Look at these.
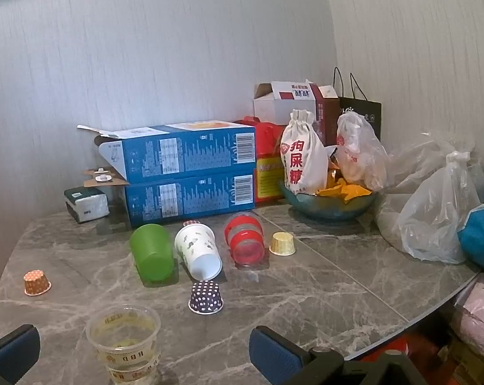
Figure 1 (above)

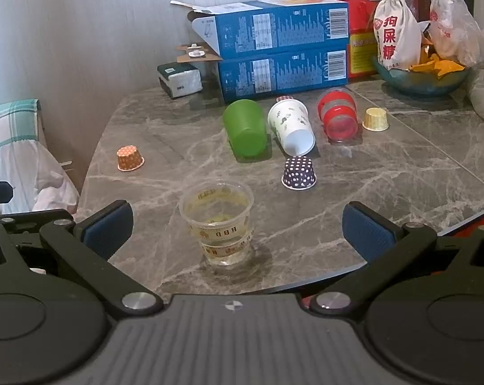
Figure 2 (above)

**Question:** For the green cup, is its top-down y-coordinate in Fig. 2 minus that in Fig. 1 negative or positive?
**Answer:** Negative

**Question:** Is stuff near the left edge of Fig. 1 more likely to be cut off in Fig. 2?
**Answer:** No

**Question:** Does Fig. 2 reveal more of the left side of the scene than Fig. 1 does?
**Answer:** Yes

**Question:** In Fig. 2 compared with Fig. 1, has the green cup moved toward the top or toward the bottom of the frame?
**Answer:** Toward the top

